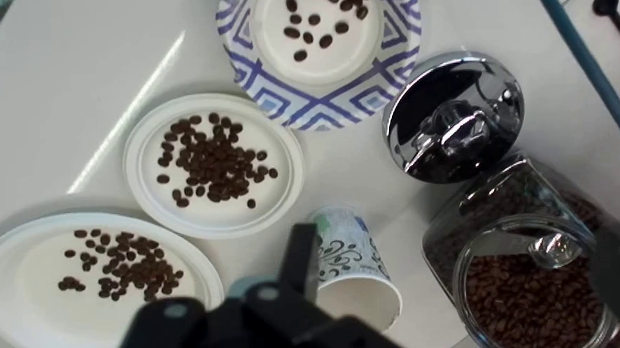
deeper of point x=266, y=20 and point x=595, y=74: point x=266, y=20
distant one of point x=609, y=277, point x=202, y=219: point x=202, y=219
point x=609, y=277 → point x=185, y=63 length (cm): 34.6
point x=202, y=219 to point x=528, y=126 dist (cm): 31.9
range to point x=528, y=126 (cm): 47.2
